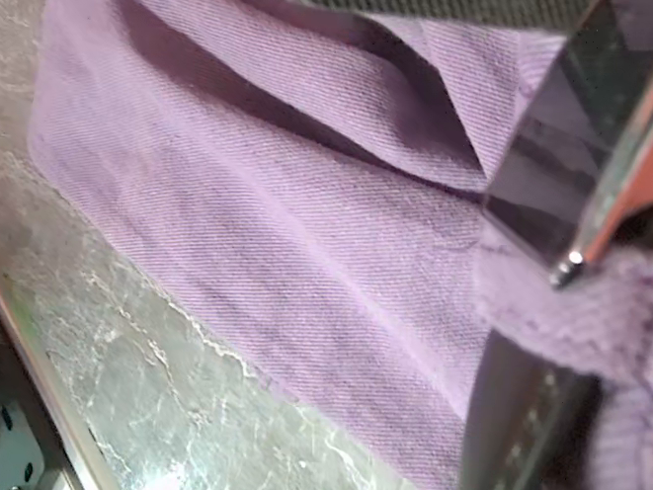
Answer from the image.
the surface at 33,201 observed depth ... 443 mm.
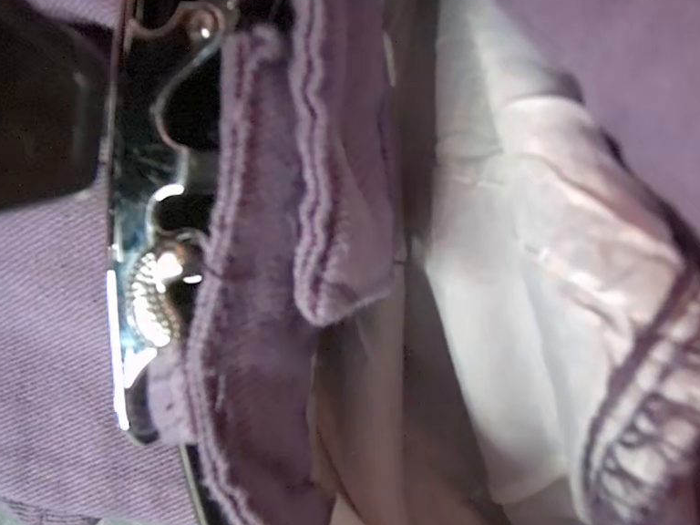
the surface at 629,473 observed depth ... 68 mm.
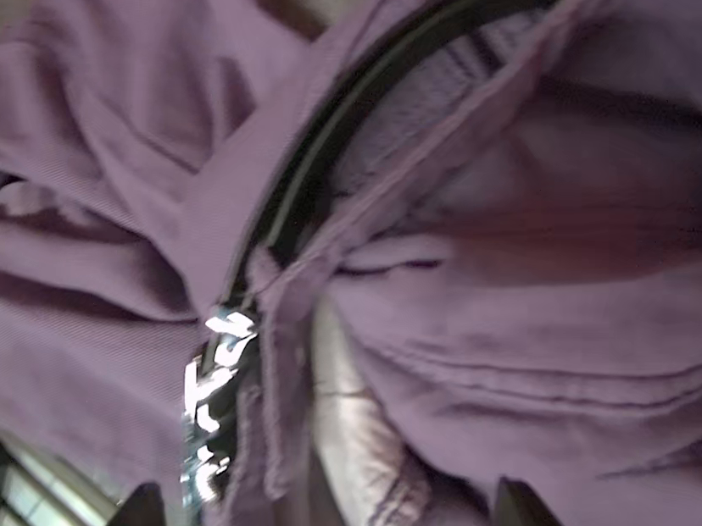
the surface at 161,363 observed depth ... 287 mm.
